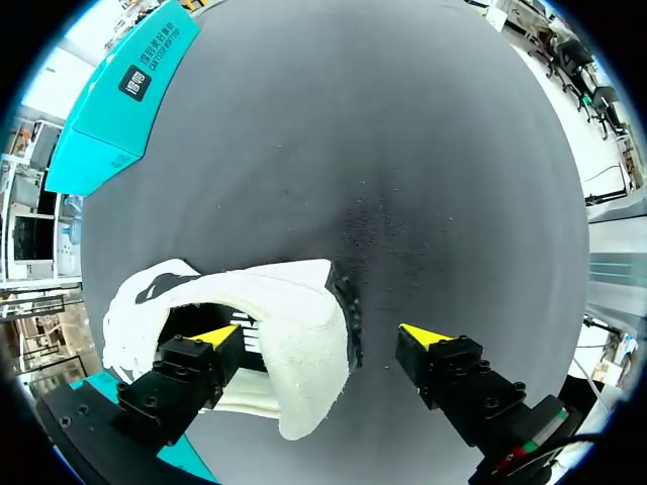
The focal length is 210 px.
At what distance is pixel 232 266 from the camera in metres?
0.180

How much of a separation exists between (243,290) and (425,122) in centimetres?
20.2

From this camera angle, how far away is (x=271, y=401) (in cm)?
9.5

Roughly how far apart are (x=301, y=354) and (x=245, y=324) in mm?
79

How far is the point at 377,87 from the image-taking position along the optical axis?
165 mm

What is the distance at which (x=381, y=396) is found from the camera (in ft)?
0.521

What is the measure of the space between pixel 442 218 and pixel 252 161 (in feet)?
0.576

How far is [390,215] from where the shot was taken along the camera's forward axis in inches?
6.39

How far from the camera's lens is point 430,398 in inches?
2.36

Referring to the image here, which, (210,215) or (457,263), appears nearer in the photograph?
(457,263)

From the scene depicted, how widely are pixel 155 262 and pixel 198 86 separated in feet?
0.806

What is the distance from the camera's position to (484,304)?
148 mm

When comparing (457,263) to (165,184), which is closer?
(457,263)

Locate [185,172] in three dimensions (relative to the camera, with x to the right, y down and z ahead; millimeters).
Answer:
(-152, -84, 192)

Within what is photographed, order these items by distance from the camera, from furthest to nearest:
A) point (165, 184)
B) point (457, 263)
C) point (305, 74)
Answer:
point (165, 184) → point (305, 74) → point (457, 263)

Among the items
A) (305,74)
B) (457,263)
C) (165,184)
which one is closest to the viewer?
(457,263)

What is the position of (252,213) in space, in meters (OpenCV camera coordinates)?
(-0.061, -0.030, 0.178)

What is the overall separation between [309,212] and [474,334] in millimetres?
187

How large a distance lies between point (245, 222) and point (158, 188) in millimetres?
145

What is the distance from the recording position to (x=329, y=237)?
16.9 cm

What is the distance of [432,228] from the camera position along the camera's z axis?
0.157m

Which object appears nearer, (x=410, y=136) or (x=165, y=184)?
(x=410, y=136)

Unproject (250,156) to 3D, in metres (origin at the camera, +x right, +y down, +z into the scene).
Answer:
(-0.068, -0.086, 0.181)
